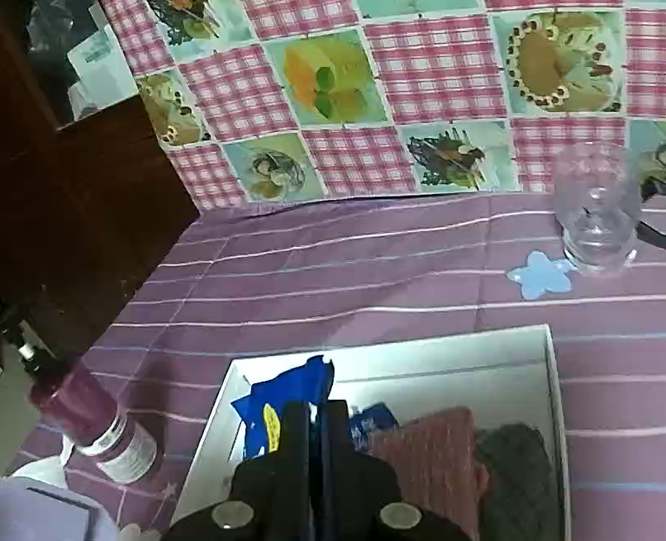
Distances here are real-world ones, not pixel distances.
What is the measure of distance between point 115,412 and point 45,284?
1.02 meters

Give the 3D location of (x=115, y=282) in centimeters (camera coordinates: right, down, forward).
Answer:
(-47.9, 2.3, 105.0)

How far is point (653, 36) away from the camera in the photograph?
1.139ft

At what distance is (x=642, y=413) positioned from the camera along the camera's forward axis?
29.9cm

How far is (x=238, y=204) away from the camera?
0.73 m

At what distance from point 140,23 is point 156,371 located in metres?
0.42

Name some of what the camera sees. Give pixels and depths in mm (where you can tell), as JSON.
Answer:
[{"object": "dark grey knitted cloth", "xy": [522, 479], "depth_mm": 259}, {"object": "maroon knitted cloth", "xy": [431, 462], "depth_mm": 268}, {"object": "clear glass", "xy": [597, 215]}]

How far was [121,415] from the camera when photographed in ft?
1.29

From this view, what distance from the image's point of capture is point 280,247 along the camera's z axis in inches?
25.26

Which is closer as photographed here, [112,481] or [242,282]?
[112,481]

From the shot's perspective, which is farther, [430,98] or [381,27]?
[430,98]

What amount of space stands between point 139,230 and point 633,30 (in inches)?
32.86

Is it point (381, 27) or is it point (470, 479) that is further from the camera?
point (381, 27)

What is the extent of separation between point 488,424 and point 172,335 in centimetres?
38.3

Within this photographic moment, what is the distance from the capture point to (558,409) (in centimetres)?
29.4

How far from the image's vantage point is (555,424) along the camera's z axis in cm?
31.3

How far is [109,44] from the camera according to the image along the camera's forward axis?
66.8 cm

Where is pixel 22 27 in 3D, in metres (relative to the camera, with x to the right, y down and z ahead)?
(-0.527, -0.426, 0.683)
